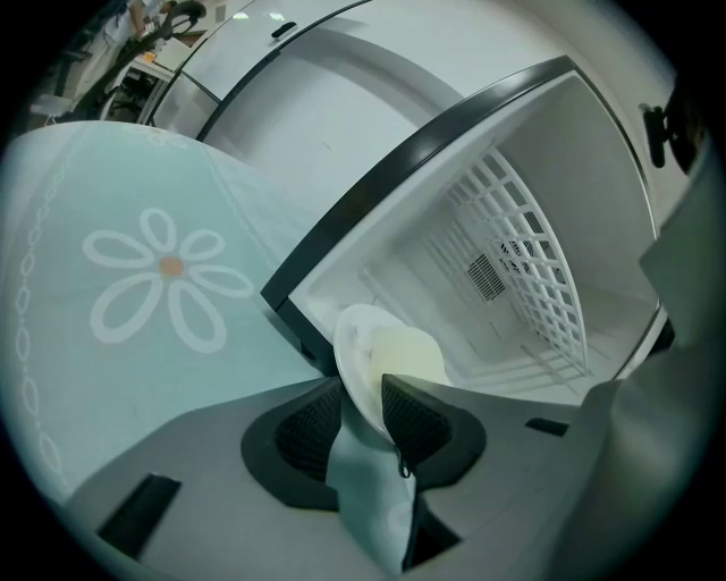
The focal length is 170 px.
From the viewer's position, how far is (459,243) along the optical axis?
28.4 centimetres

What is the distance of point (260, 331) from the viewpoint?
142 millimetres

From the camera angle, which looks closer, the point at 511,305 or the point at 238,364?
the point at 238,364

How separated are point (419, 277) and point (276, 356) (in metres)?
0.265

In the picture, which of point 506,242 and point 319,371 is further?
point 506,242

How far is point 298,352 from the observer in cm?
16.0

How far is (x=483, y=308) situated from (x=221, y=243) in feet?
1.447

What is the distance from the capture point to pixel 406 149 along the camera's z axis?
0.089 m

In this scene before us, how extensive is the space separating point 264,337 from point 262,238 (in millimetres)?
174

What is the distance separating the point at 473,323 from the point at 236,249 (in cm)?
42.2

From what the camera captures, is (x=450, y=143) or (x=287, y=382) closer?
(x=450, y=143)

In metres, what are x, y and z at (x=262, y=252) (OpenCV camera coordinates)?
(-0.144, -0.055, 0.220)

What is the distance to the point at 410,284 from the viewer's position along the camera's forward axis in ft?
1.038

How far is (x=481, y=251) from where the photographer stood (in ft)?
0.916

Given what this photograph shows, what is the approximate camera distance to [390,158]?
0.304ft

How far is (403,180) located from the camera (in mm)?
95

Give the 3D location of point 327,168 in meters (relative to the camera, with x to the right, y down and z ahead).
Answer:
(-0.161, -0.539, 0.651)

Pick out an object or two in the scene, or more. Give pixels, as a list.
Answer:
- plate [355,342]
- white wire shelf [522,272]
